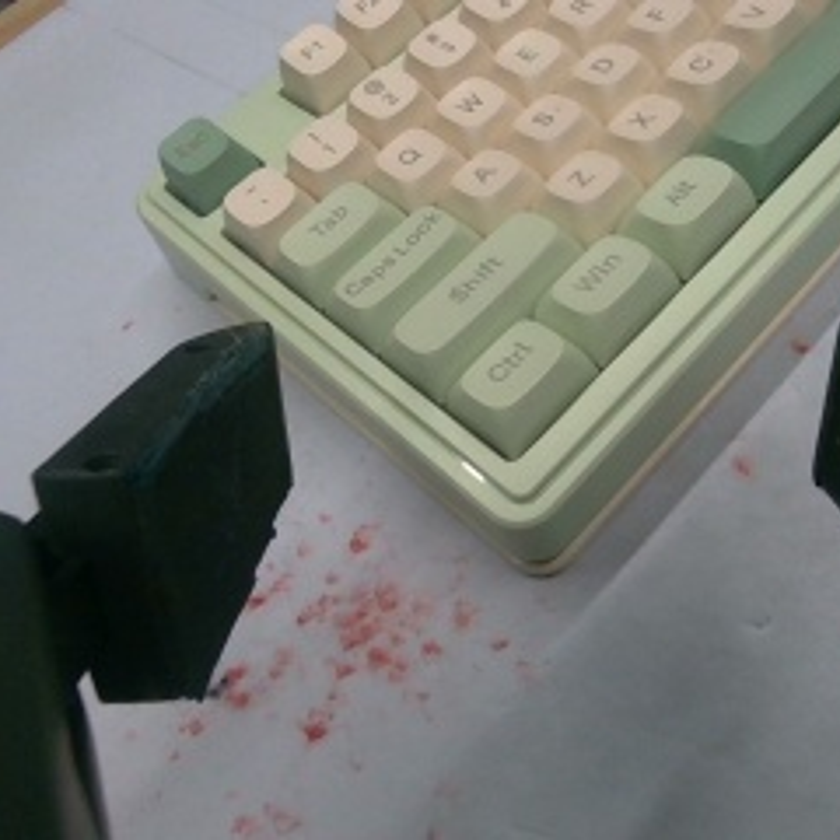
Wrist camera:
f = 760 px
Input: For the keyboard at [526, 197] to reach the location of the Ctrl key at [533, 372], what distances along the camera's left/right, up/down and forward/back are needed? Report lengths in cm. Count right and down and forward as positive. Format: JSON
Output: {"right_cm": 0.1, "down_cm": 3.8, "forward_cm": -2.6}
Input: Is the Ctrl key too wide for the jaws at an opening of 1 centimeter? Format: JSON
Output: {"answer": true}
